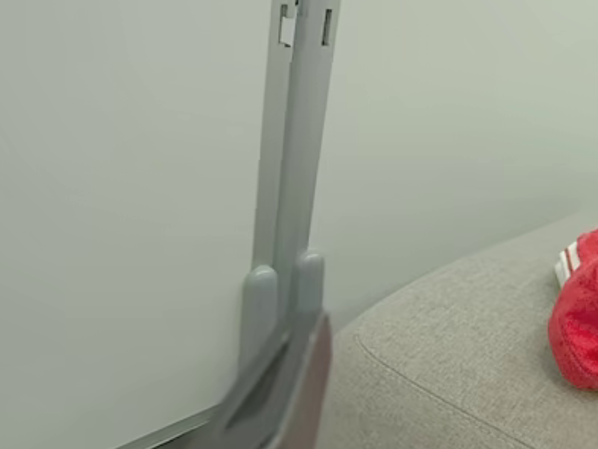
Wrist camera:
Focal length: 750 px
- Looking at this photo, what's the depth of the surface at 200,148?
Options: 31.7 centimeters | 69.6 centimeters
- 69.6 centimeters
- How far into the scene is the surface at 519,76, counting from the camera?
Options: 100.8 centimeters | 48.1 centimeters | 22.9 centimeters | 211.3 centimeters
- 100.8 centimeters
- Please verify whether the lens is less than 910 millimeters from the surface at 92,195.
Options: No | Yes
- Yes
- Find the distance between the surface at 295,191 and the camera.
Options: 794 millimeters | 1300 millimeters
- 794 millimeters
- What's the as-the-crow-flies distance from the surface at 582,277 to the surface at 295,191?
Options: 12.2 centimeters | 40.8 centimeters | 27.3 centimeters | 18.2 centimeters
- 40.8 centimeters
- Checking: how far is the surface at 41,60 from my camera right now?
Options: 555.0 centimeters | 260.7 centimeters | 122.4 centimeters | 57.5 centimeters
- 57.5 centimeters
